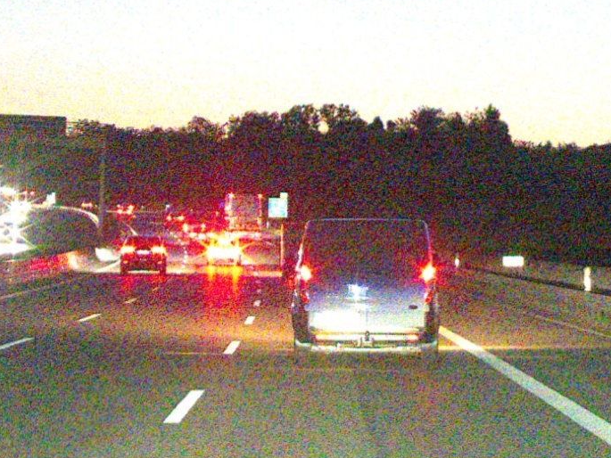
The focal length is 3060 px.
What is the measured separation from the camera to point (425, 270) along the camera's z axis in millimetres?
38897

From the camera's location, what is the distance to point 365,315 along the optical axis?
3895 centimetres

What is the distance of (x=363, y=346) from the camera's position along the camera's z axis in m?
39.8

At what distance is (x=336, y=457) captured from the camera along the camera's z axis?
2284 centimetres

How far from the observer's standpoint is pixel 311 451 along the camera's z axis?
23188 millimetres

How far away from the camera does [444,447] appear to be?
23923 mm
